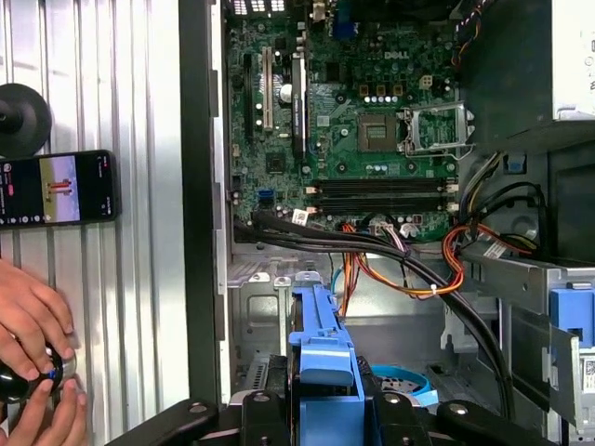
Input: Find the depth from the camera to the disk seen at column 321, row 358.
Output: 124 mm
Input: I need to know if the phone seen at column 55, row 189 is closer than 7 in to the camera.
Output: No
